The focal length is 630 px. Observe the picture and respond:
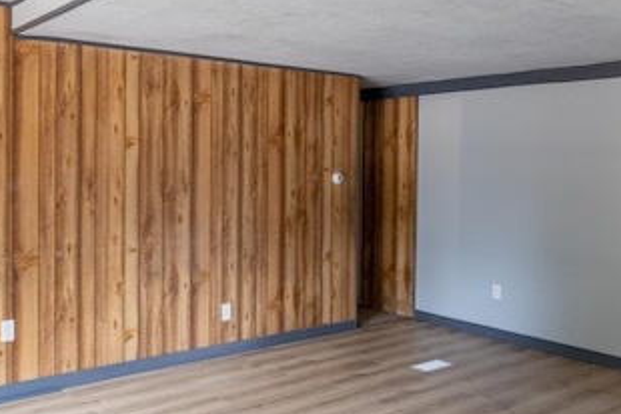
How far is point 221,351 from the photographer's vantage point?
469cm

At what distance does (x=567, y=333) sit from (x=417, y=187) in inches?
68.9

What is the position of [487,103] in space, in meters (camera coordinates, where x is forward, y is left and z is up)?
(5.56, -1.45, 0.89)

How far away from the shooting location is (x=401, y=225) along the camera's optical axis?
6.25 metres

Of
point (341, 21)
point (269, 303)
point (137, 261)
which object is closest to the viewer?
point (341, 21)

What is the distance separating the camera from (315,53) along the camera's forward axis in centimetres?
438

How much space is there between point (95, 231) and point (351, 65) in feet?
7.67

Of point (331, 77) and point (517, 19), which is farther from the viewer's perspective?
point (331, 77)

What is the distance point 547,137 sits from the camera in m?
5.22

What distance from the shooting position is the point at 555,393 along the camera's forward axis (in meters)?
4.32

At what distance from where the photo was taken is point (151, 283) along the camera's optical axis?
4.24 metres

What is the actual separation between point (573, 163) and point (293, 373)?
265 cm

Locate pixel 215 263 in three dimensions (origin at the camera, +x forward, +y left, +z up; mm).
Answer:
(4628, 725, -413)

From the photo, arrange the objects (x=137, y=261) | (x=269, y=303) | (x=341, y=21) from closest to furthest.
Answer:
(x=341, y=21) → (x=137, y=261) → (x=269, y=303)

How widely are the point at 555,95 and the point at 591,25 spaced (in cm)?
161

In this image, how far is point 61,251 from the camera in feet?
12.2

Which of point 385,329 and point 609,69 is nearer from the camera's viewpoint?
point 609,69

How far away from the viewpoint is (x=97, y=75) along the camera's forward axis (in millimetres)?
3845

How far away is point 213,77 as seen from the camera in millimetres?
4511

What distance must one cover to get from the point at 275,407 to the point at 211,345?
1041mm

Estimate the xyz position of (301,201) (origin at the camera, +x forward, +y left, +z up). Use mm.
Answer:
(5217, 101, 56)

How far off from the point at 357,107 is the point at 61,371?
10.8 feet

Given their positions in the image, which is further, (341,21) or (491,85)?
(491,85)
